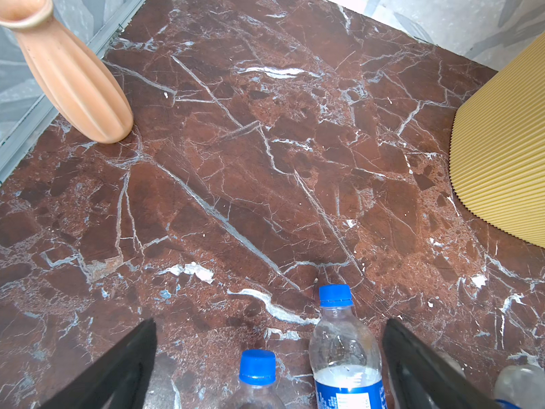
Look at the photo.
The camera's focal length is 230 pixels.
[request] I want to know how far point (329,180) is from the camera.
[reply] 29.5 centimeters
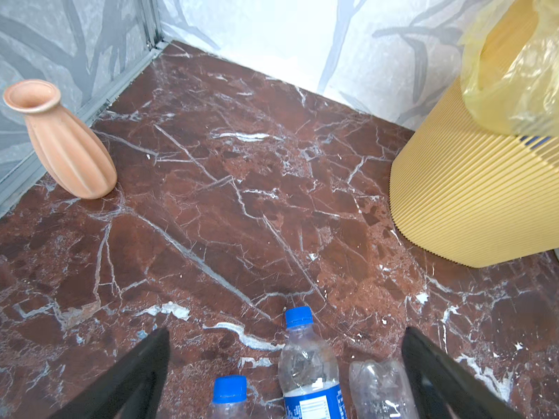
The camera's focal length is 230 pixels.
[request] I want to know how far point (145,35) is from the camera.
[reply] 51.5 centimeters
